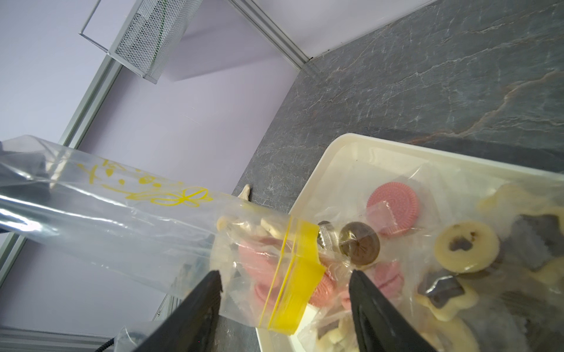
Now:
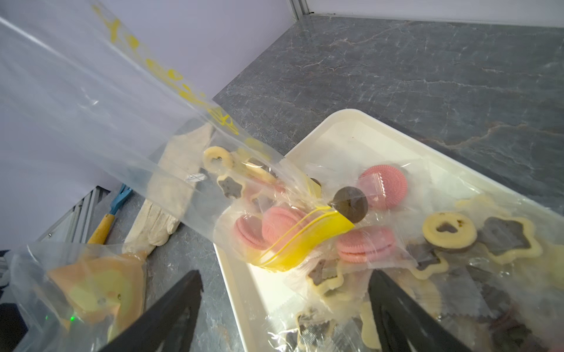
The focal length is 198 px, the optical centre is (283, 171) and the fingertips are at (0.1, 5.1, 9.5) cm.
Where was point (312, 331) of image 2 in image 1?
out of view
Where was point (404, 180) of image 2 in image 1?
[412, 194]
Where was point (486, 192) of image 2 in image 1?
[513, 181]
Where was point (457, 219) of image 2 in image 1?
[471, 231]
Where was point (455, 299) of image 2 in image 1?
[494, 349]
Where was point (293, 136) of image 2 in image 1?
[307, 177]
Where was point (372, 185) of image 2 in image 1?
[378, 210]
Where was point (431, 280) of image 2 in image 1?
[465, 323]
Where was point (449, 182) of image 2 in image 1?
[466, 181]
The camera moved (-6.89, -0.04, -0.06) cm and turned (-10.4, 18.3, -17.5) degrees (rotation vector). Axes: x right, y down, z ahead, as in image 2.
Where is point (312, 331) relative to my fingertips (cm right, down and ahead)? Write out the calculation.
Same point in image 1: out of view, so can't triangulate
Estimated depth ≈ 15.2 cm
Right of the camera ≈ 2.3 cm
Down from the camera ≈ 11.5 cm
From the fingertips = (right, down, depth) - fingertips = (2.3, 11.5, 15.2) - (0.1, 5.1, 9.5) = (2.2, 6.4, 5.7) cm
If I closed now, would that point be between the fingertips? no
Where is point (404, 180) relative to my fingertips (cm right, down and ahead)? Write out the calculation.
Same point in image 1: (412, 194)
Lens distortion: small
Corrected for the turn = (412, 194) rotated by (10.4, -18.3, 17.5) degrees = (329, 181)
Parallax in x = 329 - 404 = -75 px
Pixels from centre = 329 - 283 = 46 px
Depth = (focal length × move right - pixels from centre × move ahead) / parallax = (198 × (-6.89) - 46 × (-0.06)) / (-75) = (-1364.22 - (-2.76)) / (-75) = -1361.46 / (-75) = 18.2 cm
Right of the camera = (x - centre x) × depth / focal length = (404 - 283) × 18.2 / 198 = 11.1 cm
Down from the camera = (y - centre y) × depth / focal length = (180 - 171) × 18.2 / 198 = 0.8 cm
From the fingertips = (right, down, depth) - fingertips = (11.1, 0.8, 18.2) - (0.1, 5.1, 9.5) = (11.0, -4.3, 8.7) cm
If I closed now, would that point be between the fingertips? no
